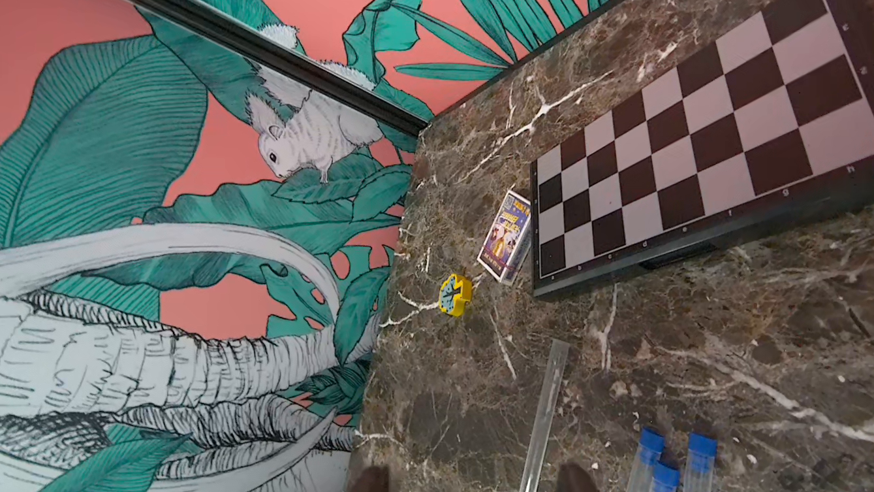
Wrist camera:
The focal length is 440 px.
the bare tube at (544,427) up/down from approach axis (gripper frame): 240 mm down
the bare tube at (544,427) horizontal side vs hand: right
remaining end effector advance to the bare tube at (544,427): 217 mm
